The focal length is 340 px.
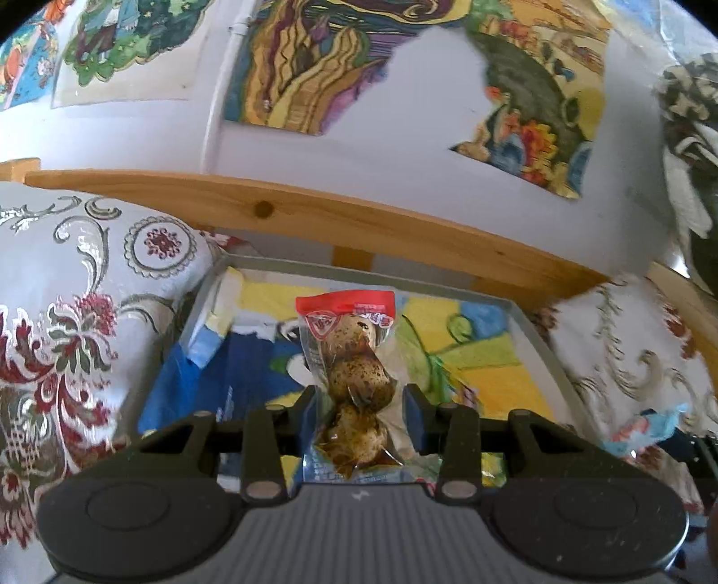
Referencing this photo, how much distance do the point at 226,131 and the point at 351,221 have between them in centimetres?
20.0

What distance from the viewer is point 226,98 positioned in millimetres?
320

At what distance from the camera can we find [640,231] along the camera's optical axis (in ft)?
1.55

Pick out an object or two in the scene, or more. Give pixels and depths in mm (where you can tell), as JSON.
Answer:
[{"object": "wooden rail", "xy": [359, 220], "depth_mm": 353}, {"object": "floral cloth", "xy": [58, 315]}, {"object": "egg pack", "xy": [354, 373], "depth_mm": 151}, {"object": "tray", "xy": [534, 333], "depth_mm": 354}]

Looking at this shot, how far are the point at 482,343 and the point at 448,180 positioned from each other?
0.22 m

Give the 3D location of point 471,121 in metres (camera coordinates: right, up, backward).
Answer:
(0.145, 0.253, -0.372)

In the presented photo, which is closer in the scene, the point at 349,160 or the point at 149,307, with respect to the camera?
the point at 149,307

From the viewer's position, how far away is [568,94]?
35.0 cm

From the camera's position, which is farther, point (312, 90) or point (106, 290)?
point (312, 90)

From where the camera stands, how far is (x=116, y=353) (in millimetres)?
182

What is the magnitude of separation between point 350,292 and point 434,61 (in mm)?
354

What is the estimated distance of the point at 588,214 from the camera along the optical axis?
1.473 ft

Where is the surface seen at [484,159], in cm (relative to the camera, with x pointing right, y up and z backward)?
(16.7, 20.8, -39.8)

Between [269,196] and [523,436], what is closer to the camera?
[523,436]

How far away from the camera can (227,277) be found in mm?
317

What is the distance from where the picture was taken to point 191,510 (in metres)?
0.05

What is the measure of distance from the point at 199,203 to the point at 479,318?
34.9 cm

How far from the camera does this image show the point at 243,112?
333mm
